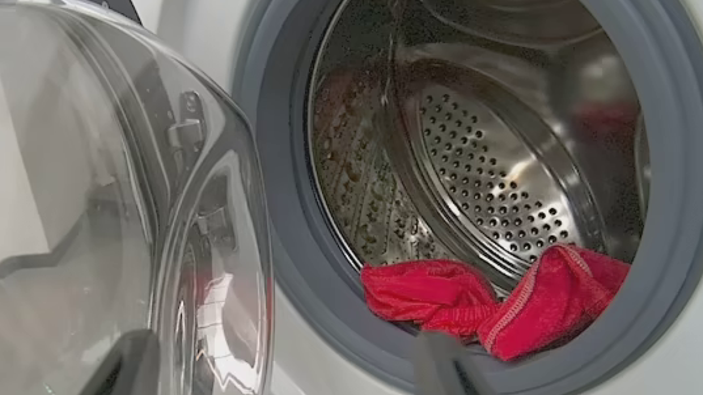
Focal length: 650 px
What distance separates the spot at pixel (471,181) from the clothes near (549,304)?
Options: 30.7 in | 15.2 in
15.2 in
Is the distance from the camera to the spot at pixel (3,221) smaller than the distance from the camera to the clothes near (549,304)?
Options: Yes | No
Yes
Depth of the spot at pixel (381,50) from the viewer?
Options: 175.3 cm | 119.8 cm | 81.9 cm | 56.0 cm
81.9 cm
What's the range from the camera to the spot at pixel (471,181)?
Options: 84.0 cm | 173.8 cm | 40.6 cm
84.0 cm
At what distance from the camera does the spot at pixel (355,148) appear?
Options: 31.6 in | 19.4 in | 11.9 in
31.6 in
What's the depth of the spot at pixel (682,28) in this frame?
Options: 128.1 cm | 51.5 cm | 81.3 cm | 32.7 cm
32.7 cm
